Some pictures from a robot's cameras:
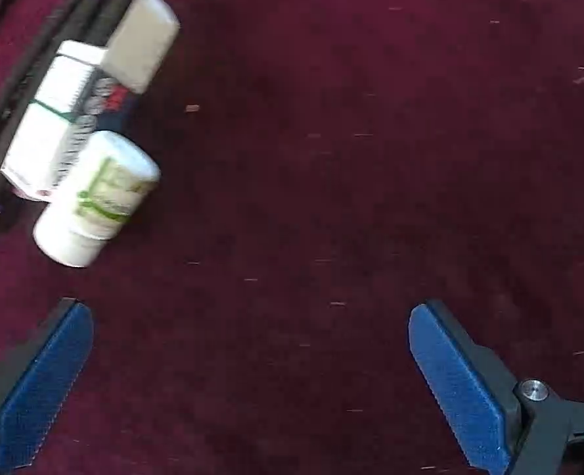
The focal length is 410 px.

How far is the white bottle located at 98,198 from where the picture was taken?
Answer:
152 millimetres
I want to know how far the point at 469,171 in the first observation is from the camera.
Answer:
144 millimetres
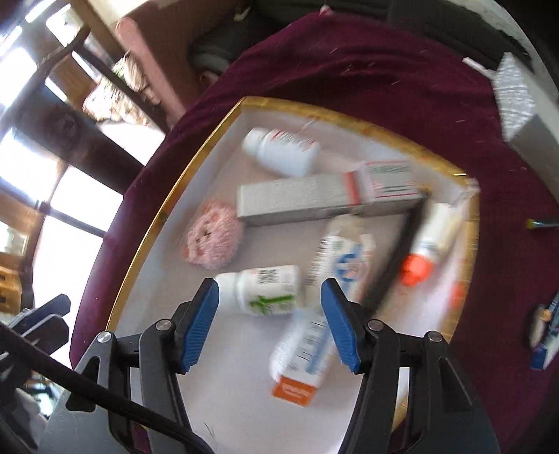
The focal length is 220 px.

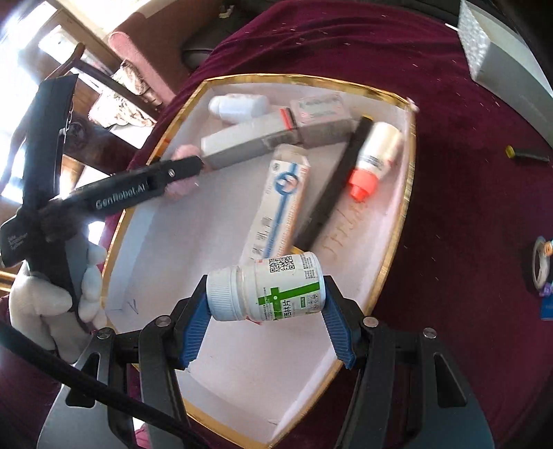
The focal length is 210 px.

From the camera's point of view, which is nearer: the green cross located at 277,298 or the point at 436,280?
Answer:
the green cross located at 277,298
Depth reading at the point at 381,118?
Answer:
152 millimetres
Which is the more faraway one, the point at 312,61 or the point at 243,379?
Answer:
the point at 312,61
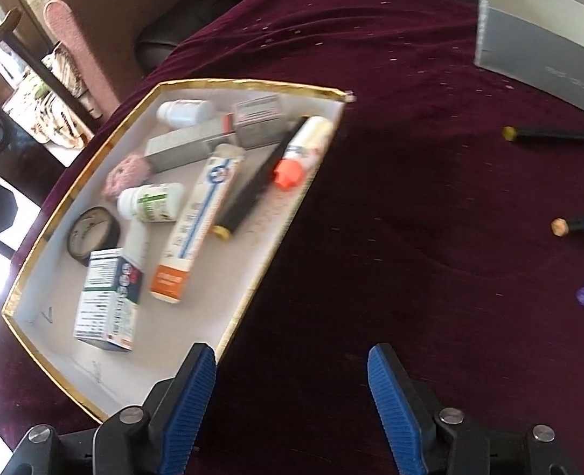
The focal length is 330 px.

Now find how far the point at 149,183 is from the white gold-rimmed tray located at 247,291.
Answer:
184 millimetres
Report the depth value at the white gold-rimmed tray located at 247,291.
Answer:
196 millimetres
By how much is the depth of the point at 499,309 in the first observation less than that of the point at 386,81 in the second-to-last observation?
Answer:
38 millimetres
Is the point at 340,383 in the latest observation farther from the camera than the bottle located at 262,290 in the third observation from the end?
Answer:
yes
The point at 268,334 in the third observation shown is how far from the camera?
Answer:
155 millimetres
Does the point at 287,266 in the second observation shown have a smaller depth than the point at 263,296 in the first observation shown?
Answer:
yes
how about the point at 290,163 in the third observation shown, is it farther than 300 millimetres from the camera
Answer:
no
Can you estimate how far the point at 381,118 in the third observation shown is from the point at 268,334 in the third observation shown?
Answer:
209 millimetres
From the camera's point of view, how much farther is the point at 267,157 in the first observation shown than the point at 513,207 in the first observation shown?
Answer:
25 millimetres
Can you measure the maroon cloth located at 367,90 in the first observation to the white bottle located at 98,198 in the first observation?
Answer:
119 millimetres
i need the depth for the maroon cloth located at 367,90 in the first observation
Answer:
156 millimetres
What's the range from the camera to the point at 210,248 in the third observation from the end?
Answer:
144 millimetres
